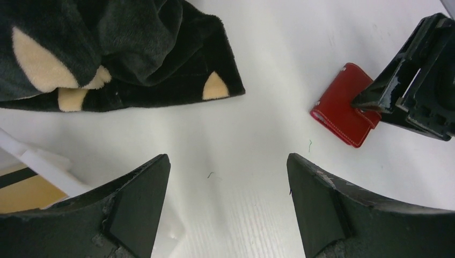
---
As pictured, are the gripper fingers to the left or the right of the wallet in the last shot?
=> Left
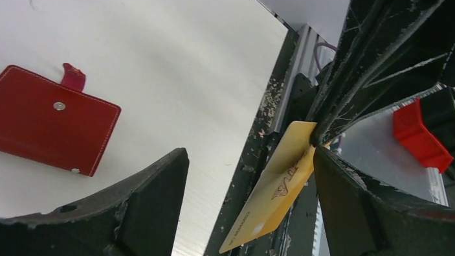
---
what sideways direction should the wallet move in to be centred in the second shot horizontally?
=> Right
